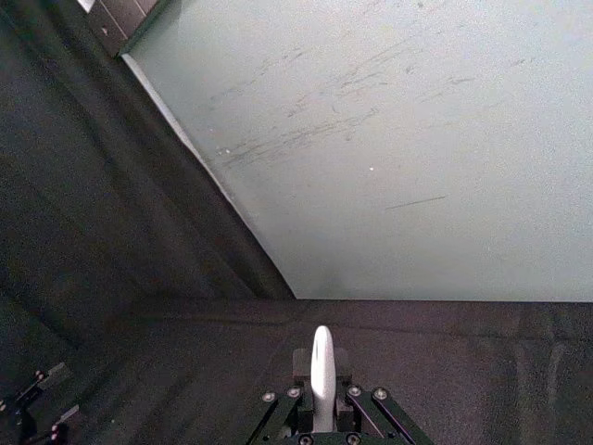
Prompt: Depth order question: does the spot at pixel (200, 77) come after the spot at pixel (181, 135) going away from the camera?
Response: No.

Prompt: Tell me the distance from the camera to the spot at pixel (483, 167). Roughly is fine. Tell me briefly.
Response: It's about 57 cm away.

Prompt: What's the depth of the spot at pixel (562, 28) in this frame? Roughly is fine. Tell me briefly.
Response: The spot at pixel (562, 28) sits about 43 cm away.

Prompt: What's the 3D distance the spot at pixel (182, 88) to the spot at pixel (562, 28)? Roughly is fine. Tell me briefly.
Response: My estimate is 67 cm.

